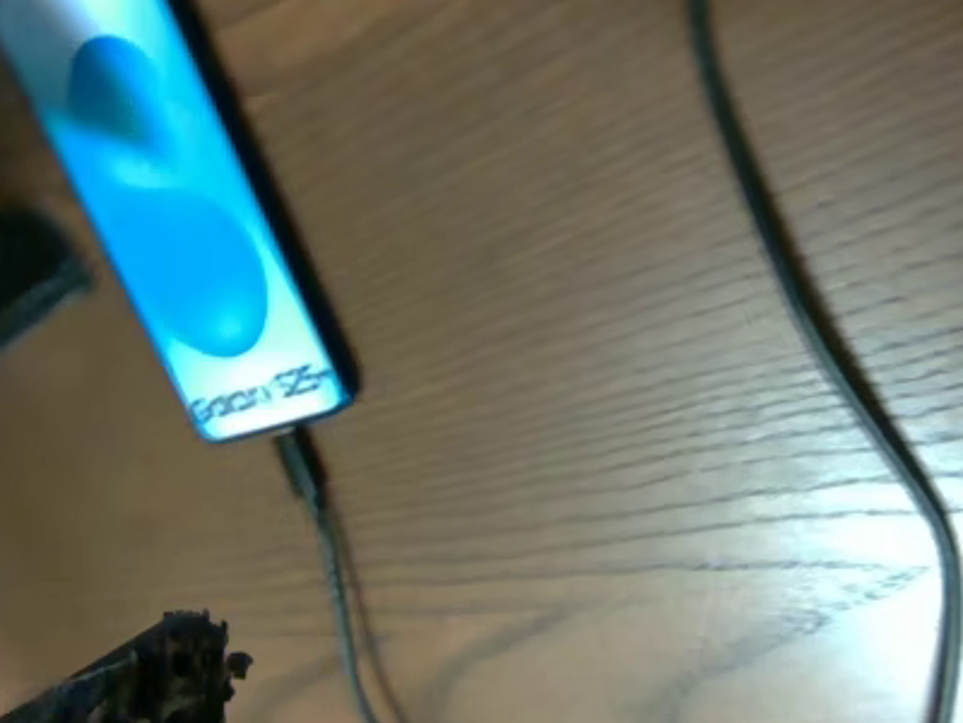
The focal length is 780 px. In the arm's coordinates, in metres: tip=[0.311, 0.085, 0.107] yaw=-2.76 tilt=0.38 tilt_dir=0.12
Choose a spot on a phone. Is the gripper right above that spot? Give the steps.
Phone: pixel (92, 15)
Where the gripper would land: (753, 367)
Error right in the picture ~ -0.194 m
Error up in the picture ~ 0.089 m
Picture right, in the arm's axes = (cos(yaw), sin(yaw)) = (cos(-2.76), sin(-2.76)) = (-0.928, -0.372)
Picture up, in the arm's axes = (-sin(yaw), cos(yaw)) = (0.372, -0.928)
Move = error right * picture right + error up * picture up = -0.194 * (-0.928, -0.372) + 0.089 * (0.372, -0.928) = (0.213, -0.010) m
Target = tip + move = (0.311, 0.085) + (0.213, -0.010) = (0.524, 0.075) m
Distance to move = sqrt(0.213**2 + (-0.010)**2) = 0.213 m
Lined up (within 0.02 m)? 0.213 >= 0.02, so no
